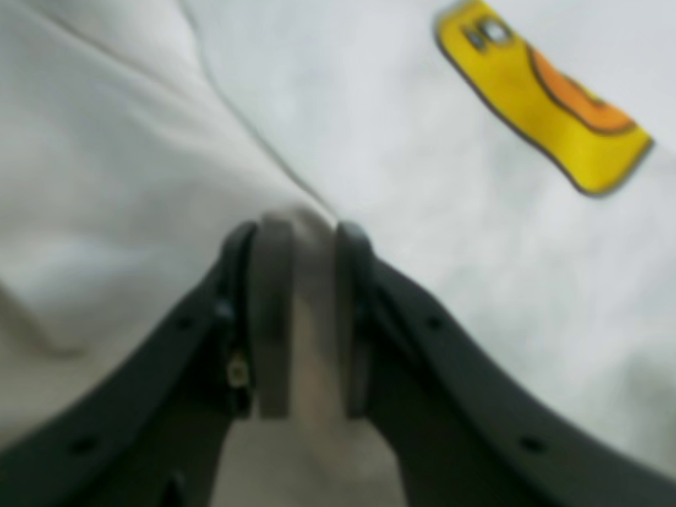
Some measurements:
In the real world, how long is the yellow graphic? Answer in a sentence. Tip to tip, the yellow graphic measures about 7.9 cm.
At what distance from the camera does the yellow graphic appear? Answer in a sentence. From the lens, the yellow graphic is about 14.9 cm away.
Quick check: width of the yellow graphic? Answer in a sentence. The estimated width of the yellow graphic is 2.4 cm.
